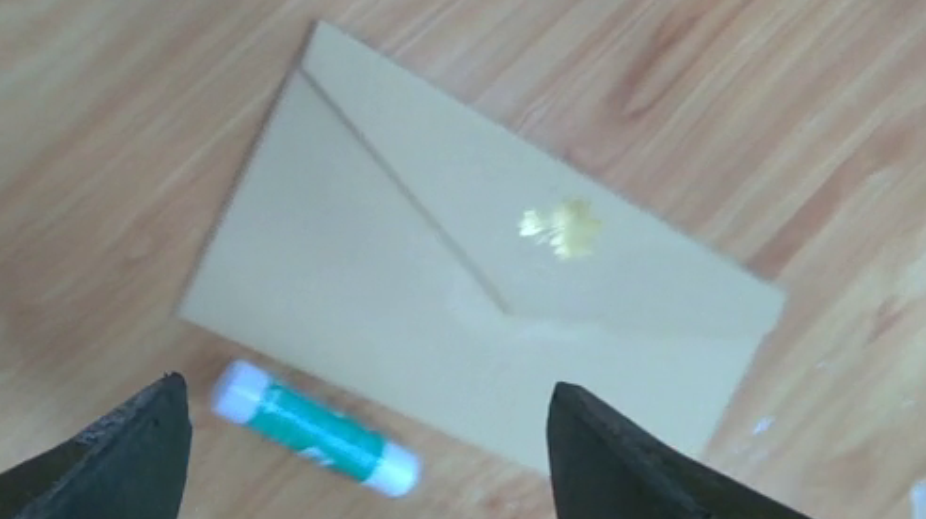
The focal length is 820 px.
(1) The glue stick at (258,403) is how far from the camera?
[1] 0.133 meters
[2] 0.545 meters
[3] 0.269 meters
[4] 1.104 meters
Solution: 3
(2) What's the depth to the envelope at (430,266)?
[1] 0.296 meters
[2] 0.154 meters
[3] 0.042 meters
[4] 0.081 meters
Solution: 1
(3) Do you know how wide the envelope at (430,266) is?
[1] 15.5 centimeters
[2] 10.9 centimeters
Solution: 2
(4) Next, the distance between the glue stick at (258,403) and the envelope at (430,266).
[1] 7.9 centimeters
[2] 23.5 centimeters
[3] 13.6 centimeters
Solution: 1
